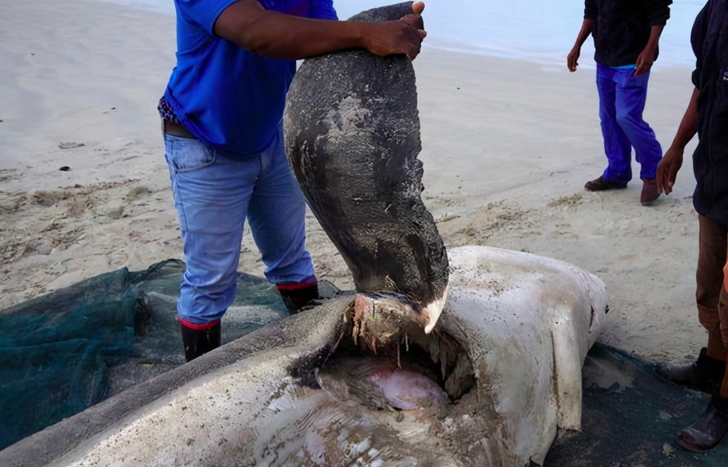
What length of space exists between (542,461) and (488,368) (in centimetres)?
47

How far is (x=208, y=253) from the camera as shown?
253 cm

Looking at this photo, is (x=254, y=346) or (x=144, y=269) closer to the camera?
(x=254, y=346)

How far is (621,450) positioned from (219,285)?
1.69m

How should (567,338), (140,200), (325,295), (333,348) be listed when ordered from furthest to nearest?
(140,200) > (325,295) > (567,338) > (333,348)

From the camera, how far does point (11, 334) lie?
10.4ft

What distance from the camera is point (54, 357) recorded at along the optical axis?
2.96 m

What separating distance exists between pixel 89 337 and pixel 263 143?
56.8 inches

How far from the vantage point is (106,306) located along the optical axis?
10.8 ft

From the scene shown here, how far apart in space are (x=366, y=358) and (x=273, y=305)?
151 centimetres

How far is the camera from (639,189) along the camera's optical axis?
4.95 meters

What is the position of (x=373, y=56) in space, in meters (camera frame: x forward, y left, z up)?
(1.75, -0.03, 0.47)

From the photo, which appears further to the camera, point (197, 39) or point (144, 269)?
point (144, 269)

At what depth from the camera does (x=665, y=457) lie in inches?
99.3

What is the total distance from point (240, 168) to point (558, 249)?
2449mm

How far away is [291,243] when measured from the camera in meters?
2.97

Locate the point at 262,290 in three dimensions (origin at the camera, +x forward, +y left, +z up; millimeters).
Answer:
(3852, 593, -334)

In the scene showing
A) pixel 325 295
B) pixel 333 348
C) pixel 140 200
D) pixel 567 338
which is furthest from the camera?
pixel 140 200

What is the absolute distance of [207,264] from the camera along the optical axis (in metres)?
2.54

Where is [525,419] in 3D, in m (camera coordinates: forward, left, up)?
(2.29, -0.56, -0.64)

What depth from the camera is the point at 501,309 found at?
95.7 inches

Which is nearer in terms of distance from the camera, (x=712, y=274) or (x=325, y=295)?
(x=712, y=274)

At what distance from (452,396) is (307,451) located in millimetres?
534
